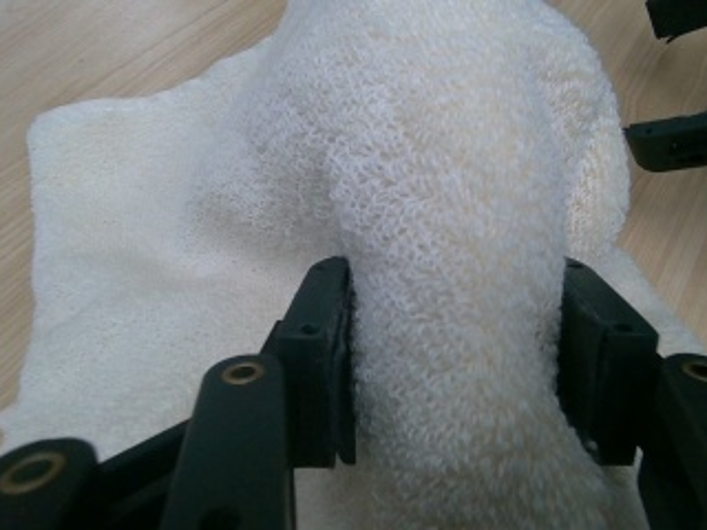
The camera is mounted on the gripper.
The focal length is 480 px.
**Question:** At what distance from the camera does the towel at (447, 166) appear? In centimeters, please.
**Answer:** 8.8 centimetres

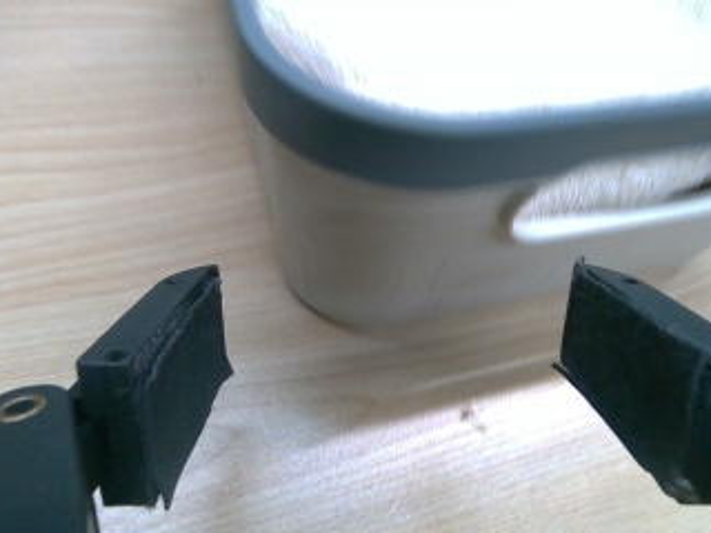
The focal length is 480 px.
**Question:** At what distance from the camera does the surface at (538, 334) appear? In centimeters, please.
**Answer:** 17.5 centimetres

